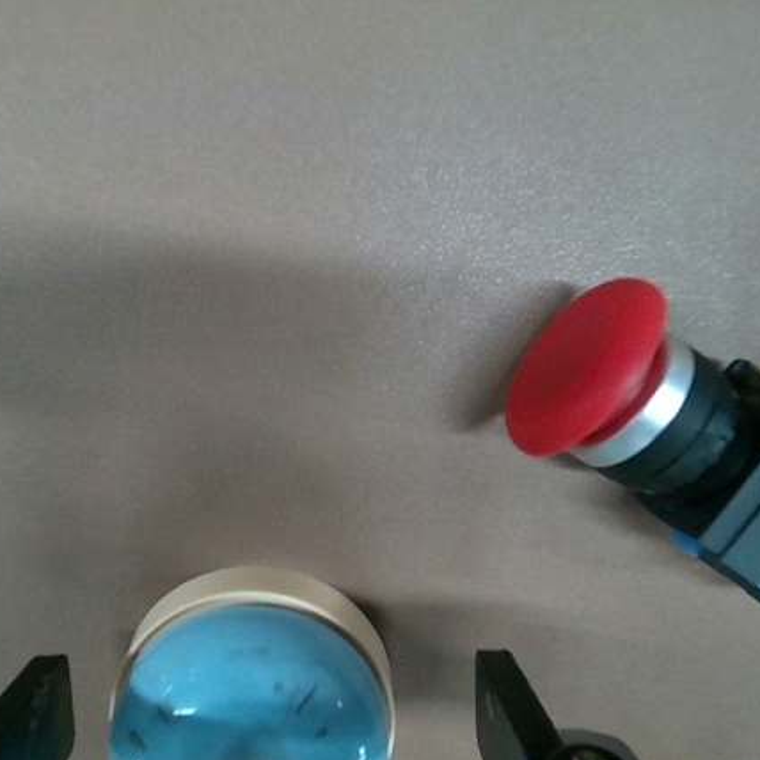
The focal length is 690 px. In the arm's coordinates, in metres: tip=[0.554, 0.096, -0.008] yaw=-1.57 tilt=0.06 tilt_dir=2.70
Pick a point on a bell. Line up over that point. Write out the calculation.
Bell: pixel (253, 734)
Spot straight below the gripper: (273, 664)
Error right in the image ~ 0.000 m
Error up in the image ~ 0.007 m (measured in the arm's xy plane; from this camera angle, the point appears below the landing spot)
Image right, in the arm's axes = (cos(yaw), sin(yaw)) = (cos(-1.57), sin(-1.57)) = (0.001, -1.000)
Image up, in the arm's axes = (-sin(yaw), cos(yaw)) = (1.000, 0.001)
Move = error right * image right + error up * image up = 0.000 * (0.001, -1.000) + 0.007 * (1.000, 0.001) = (0.007, 0.000) m
New position = tip + move = (0.554, 0.096) + (0.007, 0.000) = (0.561, 0.096) m
Distance to move = sqrt(0.007**2 + 0.000**2) = 0.007 m
Already lined up (within 0.02 m)? 0.007 < 0.02, so yes
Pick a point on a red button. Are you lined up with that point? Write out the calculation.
Red button: pixel (590, 368)
Spot straight below the gripper: (273, 664)
Error right in the image ~ 0.060 m
Error up in the image ~ 0.074 m
Image right, in the arm's axes = (cos(yaw), sin(yaw)) = (cos(-1.57), sin(-1.57)) = (0.001, -1.000)
Image up, in the arm's axes = (-sin(yaw), cos(yaw)) = (1.000, 0.001)
Move = error right * image right + error up * image up = 0.060 * (0.001, -1.000) + 0.074 * (1.000, 0.001) = (0.074, -0.060) m
New position = tip + move = (0.554, 0.096) + (0.074, -0.060) = (0.628, 0.036) m
Distance to move = sqrt(0.074**2 + (-0.060)**2) = 0.095 m
Lined up (within 0.02 m)? 0.095 >= 0.02, so no
